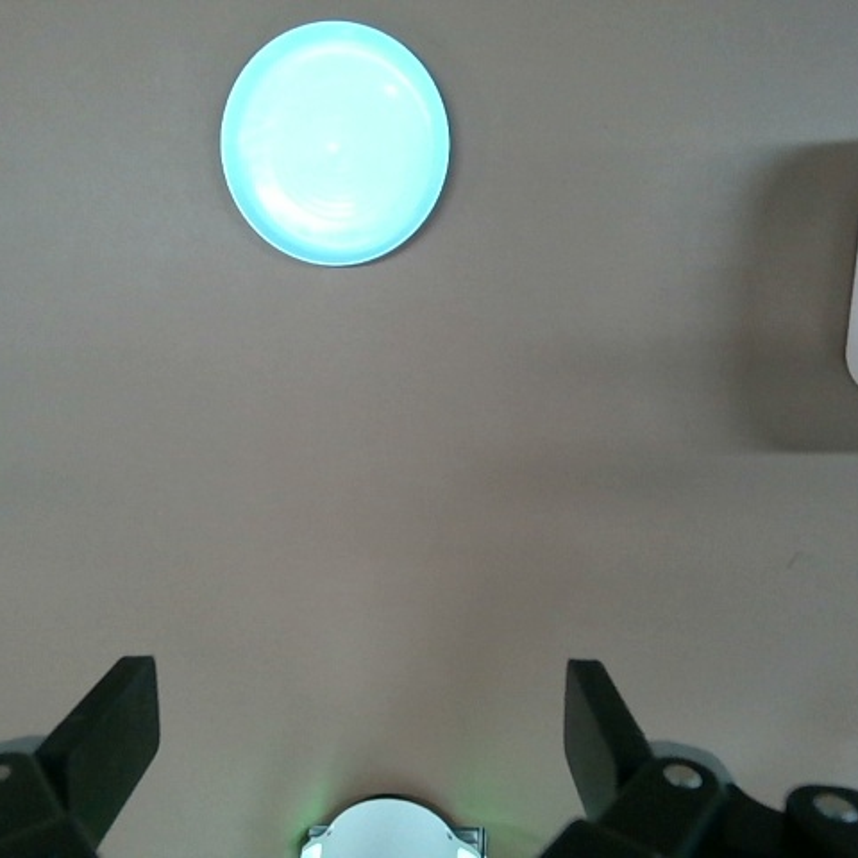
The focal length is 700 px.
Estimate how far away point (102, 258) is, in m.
0.600
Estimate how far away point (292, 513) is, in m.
0.646
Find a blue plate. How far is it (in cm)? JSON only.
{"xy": [333, 129], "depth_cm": 56.4}
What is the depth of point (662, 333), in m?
0.593
